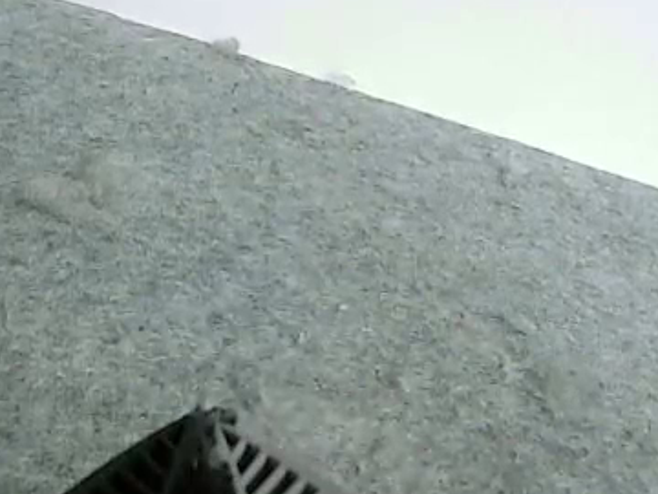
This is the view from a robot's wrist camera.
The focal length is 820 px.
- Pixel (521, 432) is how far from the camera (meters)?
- 0.291 meters.
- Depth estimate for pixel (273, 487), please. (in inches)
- 4.2 inches.
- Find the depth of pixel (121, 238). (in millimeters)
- 297 millimeters.
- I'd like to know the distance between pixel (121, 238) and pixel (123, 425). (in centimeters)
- 8.6 centimeters.
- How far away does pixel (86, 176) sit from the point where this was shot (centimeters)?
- 31.8 centimeters.
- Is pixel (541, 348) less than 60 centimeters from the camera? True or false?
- True.
